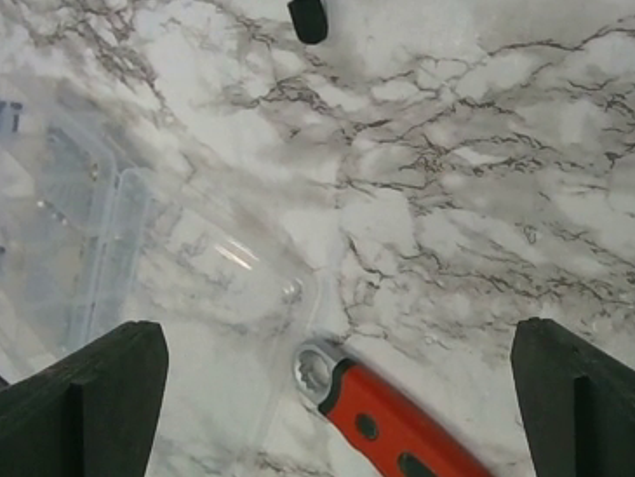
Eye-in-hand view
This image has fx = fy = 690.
distance from camera to the spot at (213, 270) ... 39.8 centimetres.
viewer distance to the spot at (214, 448) ... 42.1 centimetres.
measured depth of the spot at (427, 429) ... 29.7 centimetres.
3D dist the spot at (427, 429) to the spot at (609, 268) ... 10.9 centimetres.
